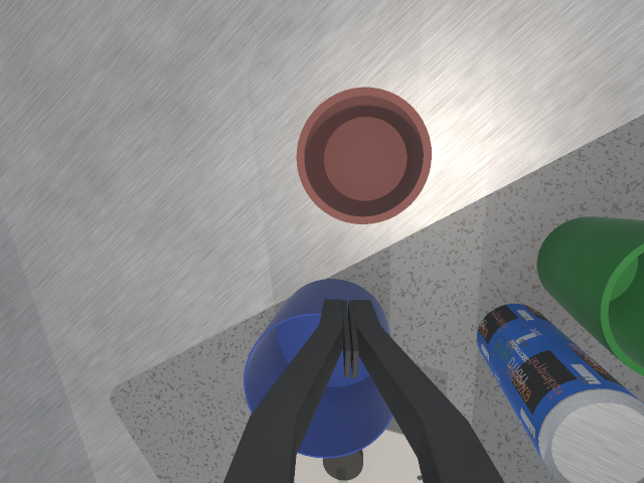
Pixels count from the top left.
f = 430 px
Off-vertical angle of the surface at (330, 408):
2 degrees
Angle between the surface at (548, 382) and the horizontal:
90 degrees
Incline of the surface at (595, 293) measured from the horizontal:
89 degrees
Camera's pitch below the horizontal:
78 degrees
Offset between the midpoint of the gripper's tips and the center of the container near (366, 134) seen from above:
3 inches
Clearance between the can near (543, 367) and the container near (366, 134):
4 inches
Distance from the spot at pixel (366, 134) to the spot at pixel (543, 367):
7 inches
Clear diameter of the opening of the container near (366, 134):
3 inches
